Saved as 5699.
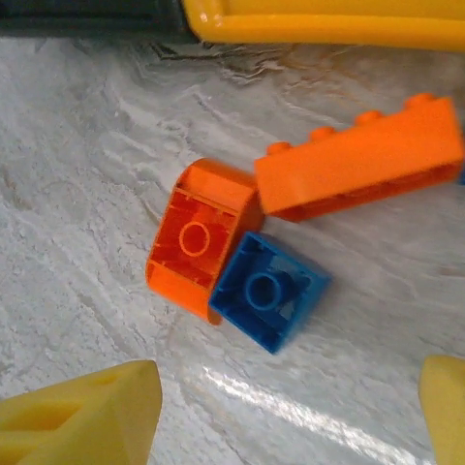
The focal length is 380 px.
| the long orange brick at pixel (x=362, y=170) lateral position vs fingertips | 22mm to the right |
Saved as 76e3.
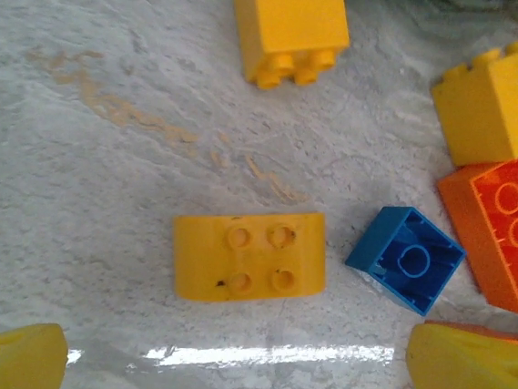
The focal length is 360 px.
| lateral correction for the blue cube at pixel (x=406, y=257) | right |
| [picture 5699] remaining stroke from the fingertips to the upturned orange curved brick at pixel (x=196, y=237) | 62mm |
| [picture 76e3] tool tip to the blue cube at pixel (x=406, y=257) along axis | 57mm |
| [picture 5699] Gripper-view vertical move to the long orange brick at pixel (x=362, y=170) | up |
